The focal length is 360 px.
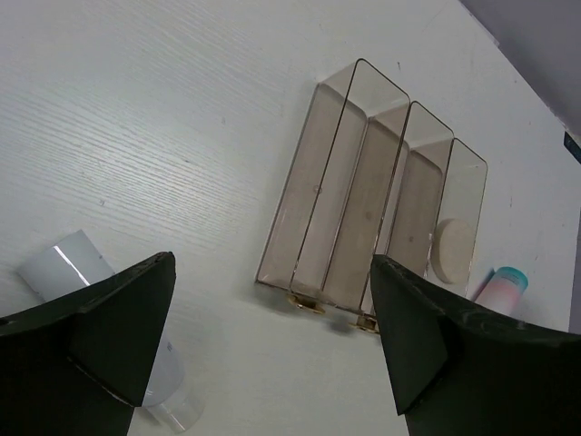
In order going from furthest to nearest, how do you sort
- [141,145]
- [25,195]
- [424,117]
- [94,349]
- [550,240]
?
[550,240], [424,117], [141,145], [25,195], [94,349]

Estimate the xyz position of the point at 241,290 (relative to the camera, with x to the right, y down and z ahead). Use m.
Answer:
(-0.039, 0.063, 0.325)

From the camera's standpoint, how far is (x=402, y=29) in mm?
456

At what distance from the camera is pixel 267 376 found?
13.24 inches

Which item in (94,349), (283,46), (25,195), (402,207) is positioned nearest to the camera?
(94,349)

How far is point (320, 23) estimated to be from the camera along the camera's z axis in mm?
385

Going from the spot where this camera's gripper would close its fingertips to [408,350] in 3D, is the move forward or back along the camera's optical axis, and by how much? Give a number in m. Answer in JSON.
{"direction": "back", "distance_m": 0.046}

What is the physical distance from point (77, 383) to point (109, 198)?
0.215 meters

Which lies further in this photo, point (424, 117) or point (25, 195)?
point (424, 117)

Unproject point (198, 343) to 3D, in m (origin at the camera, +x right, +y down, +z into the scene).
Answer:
(-0.073, 0.104, 0.303)

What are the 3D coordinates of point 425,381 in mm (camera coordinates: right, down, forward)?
(36, 41, 91)

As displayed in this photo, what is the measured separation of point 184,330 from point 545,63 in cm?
72.6

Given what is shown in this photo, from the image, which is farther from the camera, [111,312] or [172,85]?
[172,85]

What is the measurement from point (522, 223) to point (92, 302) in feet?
2.253

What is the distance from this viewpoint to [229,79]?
12.85 inches

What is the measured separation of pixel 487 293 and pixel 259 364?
36.1 cm

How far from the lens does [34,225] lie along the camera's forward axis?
0.802ft

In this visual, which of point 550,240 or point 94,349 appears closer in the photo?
point 94,349

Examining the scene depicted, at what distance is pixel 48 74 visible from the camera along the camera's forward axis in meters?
0.252

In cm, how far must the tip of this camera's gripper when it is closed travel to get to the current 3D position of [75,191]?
18.7

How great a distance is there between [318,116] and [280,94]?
0.048 metres

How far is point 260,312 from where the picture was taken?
0.335 m

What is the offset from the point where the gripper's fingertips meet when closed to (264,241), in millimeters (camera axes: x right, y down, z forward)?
(-13, 2, 191)

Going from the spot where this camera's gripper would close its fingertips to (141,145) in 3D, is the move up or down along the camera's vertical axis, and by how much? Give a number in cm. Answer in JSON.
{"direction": "up", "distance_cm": 7.7}

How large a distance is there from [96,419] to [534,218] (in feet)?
2.403

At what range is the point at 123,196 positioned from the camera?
0.904ft

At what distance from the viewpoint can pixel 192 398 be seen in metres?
0.292
